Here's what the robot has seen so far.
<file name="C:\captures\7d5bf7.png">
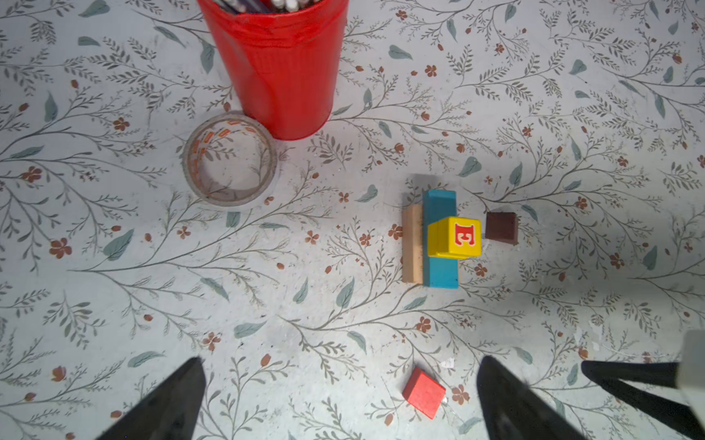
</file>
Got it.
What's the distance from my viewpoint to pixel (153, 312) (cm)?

It's 25cm away.

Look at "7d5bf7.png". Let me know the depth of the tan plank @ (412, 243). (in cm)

I'd say 28cm.

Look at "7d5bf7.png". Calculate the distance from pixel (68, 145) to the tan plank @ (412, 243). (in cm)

Roughly 36cm in a straight line.

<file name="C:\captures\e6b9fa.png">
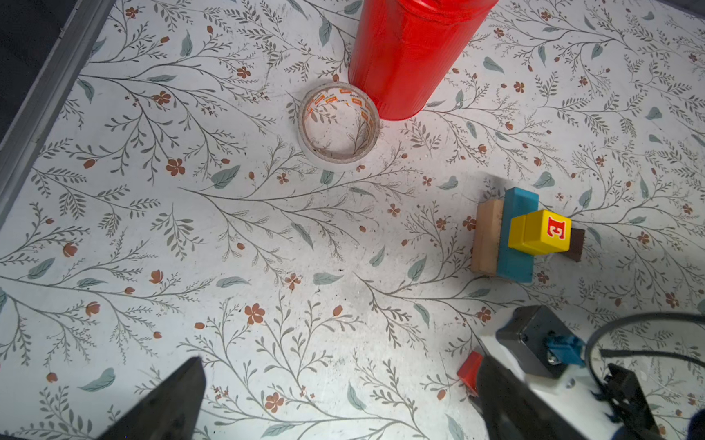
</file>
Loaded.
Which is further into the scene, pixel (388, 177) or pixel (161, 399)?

That would be pixel (388, 177).

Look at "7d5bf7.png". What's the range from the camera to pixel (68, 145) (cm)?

Close to 26cm.

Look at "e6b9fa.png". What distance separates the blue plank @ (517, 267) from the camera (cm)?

About 28cm from the camera.

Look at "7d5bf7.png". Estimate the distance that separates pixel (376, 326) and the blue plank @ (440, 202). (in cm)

The distance is about 14cm.

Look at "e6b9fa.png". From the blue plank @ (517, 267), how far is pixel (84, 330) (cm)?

Best guess: 41cm.

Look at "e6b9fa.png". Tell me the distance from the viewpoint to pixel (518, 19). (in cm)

Its depth is about 41cm.

